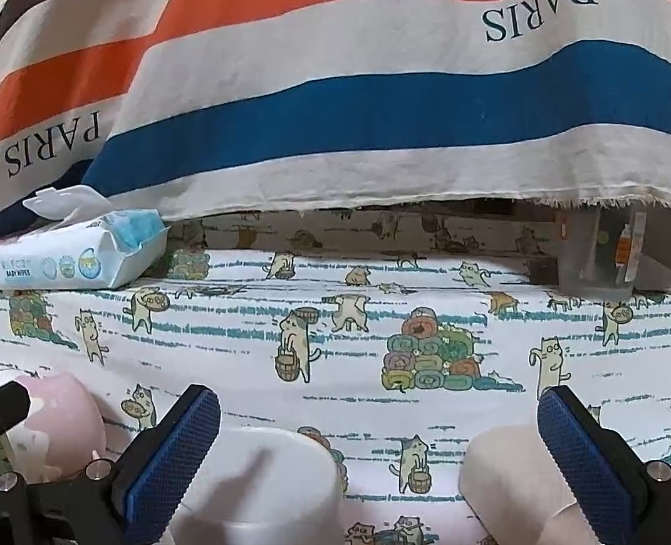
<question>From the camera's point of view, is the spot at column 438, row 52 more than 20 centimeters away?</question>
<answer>yep</answer>
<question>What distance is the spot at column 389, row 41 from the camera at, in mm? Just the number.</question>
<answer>279</answer>
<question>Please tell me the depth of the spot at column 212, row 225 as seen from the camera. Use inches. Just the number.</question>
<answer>17.2</answer>
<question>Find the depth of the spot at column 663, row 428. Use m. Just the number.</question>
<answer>0.247</answer>
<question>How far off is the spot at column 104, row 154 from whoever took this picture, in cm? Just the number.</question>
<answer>33.8</answer>
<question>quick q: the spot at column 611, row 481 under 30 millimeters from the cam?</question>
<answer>nope</answer>
